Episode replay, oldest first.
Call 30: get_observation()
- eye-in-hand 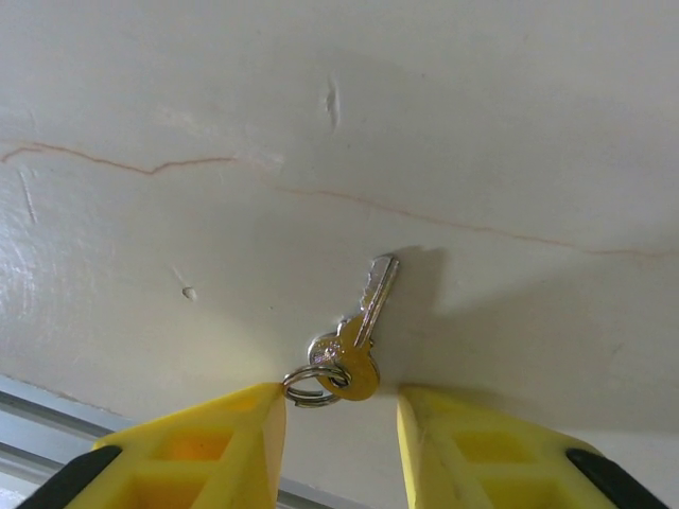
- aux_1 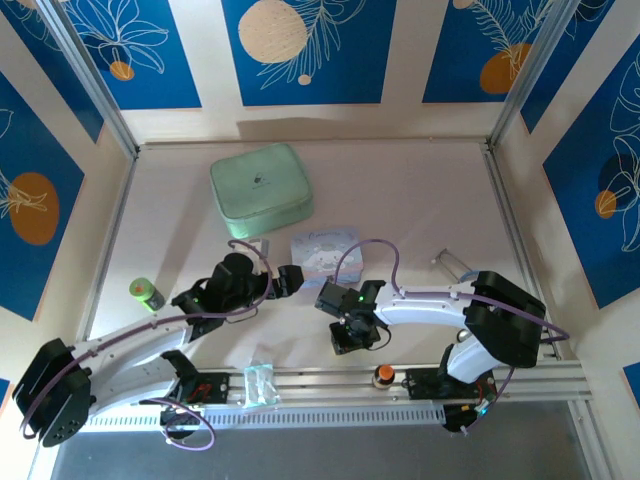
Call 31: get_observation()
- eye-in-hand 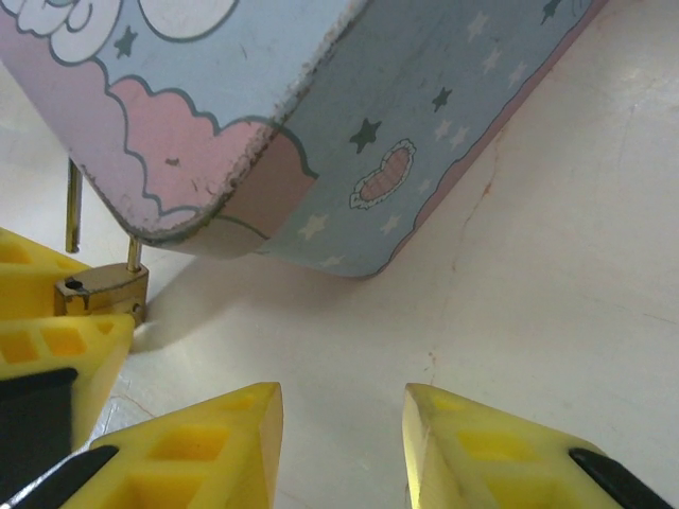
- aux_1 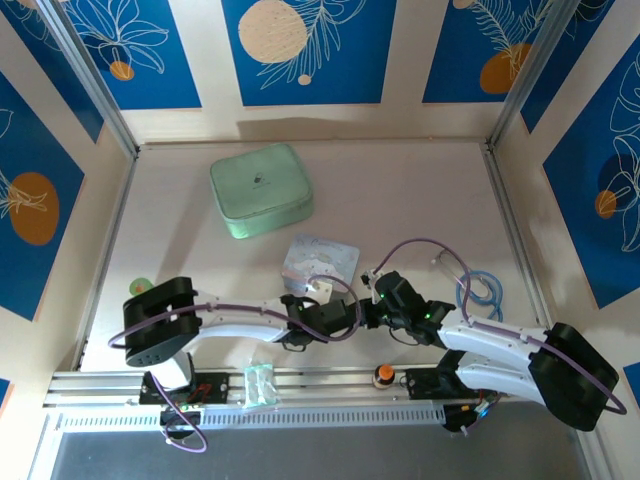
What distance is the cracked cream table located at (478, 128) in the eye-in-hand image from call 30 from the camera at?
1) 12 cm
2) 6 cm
2)
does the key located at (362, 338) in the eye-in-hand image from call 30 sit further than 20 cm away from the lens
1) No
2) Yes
1)
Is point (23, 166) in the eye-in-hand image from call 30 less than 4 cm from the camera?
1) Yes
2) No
2)
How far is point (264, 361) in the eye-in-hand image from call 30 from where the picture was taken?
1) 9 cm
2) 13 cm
1)
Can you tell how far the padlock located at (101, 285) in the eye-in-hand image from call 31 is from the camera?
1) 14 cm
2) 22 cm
1)
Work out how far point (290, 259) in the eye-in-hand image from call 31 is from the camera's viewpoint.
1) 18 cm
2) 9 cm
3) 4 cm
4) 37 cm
2)
